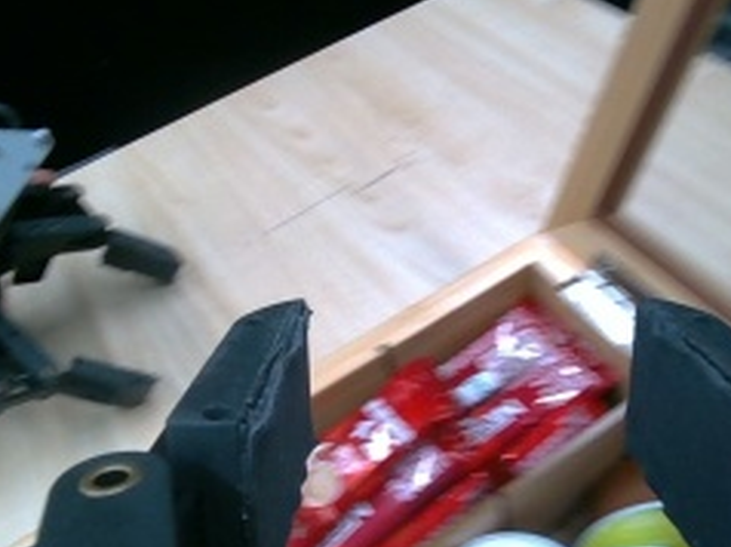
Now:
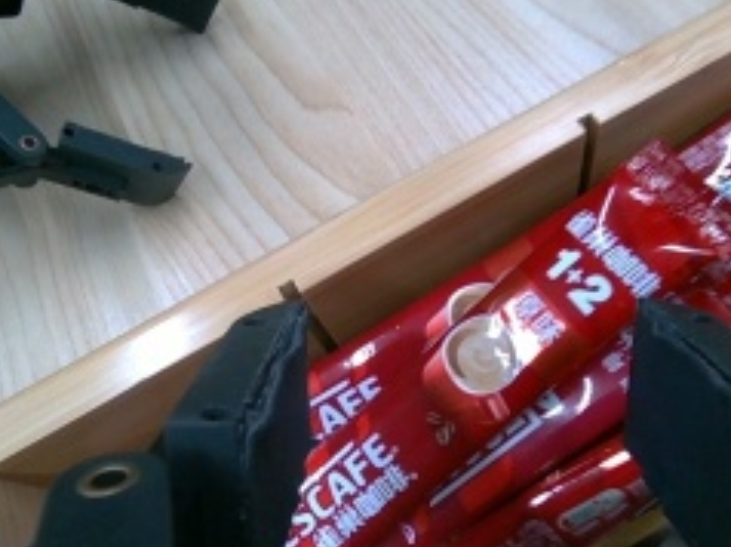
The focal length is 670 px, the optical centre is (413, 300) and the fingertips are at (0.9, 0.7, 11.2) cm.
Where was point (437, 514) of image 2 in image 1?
out of view
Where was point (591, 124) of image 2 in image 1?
[387, 348]
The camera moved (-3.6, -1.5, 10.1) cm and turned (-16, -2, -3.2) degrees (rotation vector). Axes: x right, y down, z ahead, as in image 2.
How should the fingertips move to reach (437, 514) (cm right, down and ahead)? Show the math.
Same point in image 1: out of view, so can't triangulate
Estimated depth ≈ 12.7 cm
Right of the camera = (x − centre x) × depth / focal length = (437 − 413) × 12.7 / 670 = 0.5 cm
Down from the camera = (y − centre y) × depth / focal length = (514 − 300) × 12.7 / 670 = 4.1 cm
Offset = (right, down, depth) − fingertips = (0.5, 4.1, 12.7) − (0.9, 0.7, 11.2) = (-0.4, 3.4, 1.5) cm
Is that point where the fingertips would close? no
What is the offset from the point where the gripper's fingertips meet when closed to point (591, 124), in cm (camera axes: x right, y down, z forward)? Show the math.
Same point in image 1: (387, 348)
Lens distortion: small
Corrected for the turn = (387, 348) rotated by (16, 2, 3.2) degrees = (413, 158)
Disparity in x = 413 − 591 = -178 px
Pixels from centre = 413 − 413 = 0 px
Depth = (focal length × move right − pixels from centre × move ahead) / disparity = (670 × (-3.6) − 0 × 10.1) / (-178) = (-2412 − 0) / (-178) = -2412 / (-178) = 13.6 cm
Right of the camera = (x − centre x) × depth / focal length = (591 − 413) × 13.6 / 670 = 3.6 cm
Down from the camera = (y − centre y) × depth / focal length = (124 − 300) × 13.6 / 670 = -3.6 cm
Offset = (right, down, depth) − fingertips = (3.6, -3.6, 13.6) − (0.9, 0.7, 11.2) = (2.7, -4.3, 2.4) cm
Is that point where the fingertips would close? no
